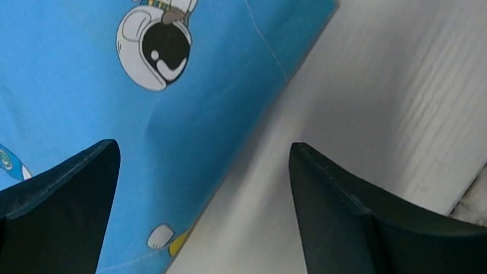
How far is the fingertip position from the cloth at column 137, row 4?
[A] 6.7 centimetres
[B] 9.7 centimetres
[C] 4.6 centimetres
[A]
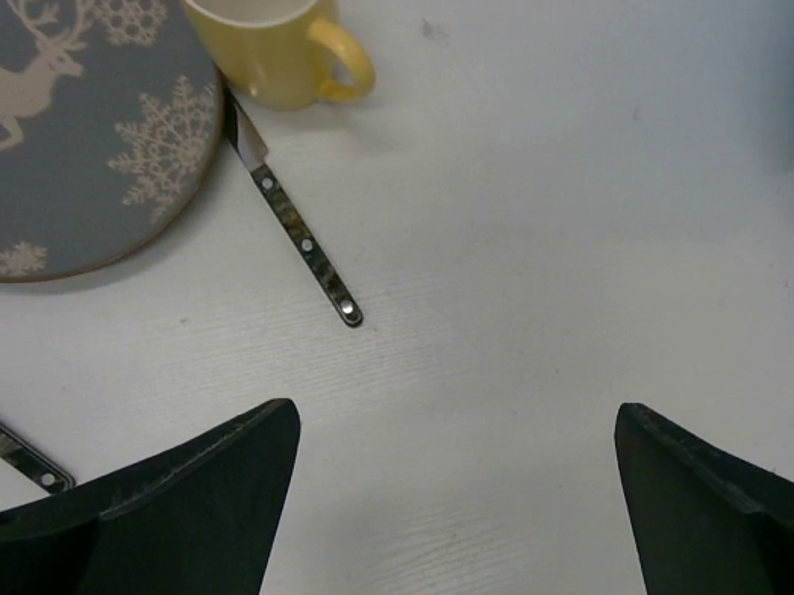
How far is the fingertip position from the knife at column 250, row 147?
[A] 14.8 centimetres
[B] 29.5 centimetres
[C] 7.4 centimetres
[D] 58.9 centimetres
[B]
